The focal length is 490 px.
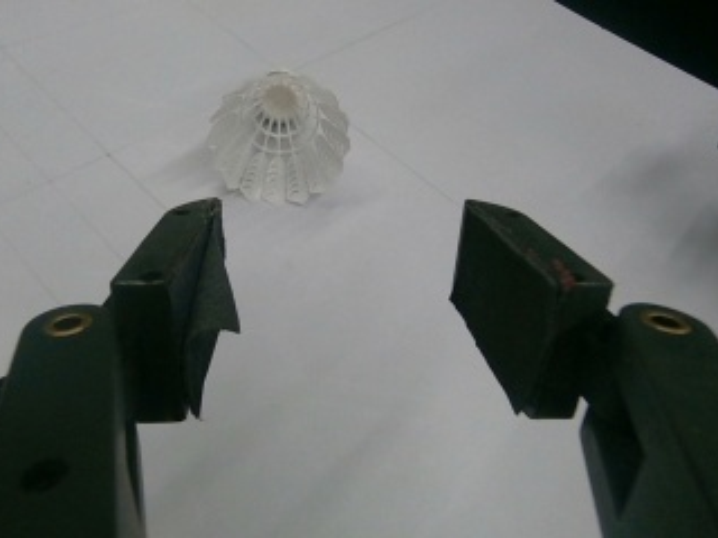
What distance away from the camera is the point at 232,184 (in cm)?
22.9

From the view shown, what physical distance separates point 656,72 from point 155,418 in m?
0.45

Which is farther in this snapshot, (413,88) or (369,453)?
(413,88)

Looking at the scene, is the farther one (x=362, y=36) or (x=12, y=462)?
(x=362, y=36)

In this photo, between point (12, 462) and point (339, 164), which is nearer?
point (12, 462)

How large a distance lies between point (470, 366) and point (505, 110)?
7.57 inches

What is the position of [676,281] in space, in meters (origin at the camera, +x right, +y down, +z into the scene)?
(0.167, 0.007, 0.272)

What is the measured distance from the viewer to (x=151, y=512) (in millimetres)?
149

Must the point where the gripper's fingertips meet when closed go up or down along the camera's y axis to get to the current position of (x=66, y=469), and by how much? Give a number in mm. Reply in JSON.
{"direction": "down", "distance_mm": 27}

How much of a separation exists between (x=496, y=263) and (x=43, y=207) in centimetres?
19.7

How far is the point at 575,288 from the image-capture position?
0.261 ft

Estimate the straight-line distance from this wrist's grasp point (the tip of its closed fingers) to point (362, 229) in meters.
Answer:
0.13

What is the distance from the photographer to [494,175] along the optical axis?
0.942 ft

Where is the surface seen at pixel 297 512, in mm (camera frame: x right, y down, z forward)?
(-21, 81, 161)

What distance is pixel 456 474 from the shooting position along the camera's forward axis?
0.18 m

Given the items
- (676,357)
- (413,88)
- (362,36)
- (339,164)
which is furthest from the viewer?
(362,36)

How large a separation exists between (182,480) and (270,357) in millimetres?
54

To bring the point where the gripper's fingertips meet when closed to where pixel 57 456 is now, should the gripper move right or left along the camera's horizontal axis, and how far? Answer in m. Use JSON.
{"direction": "left", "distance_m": 0.028}

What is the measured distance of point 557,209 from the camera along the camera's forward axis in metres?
0.28

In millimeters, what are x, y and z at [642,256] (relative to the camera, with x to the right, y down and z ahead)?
(153, -7, 276)

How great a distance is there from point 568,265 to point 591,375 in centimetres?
1.9

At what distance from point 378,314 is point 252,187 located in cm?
8.8

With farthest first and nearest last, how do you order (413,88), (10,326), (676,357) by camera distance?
(413,88), (10,326), (676,357)

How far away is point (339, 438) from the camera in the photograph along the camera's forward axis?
0.18 meters

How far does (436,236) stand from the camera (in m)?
0.25

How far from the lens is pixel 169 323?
75 millimetres

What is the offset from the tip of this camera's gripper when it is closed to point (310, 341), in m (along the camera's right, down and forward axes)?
(-0.015, 0.034, 0.090)
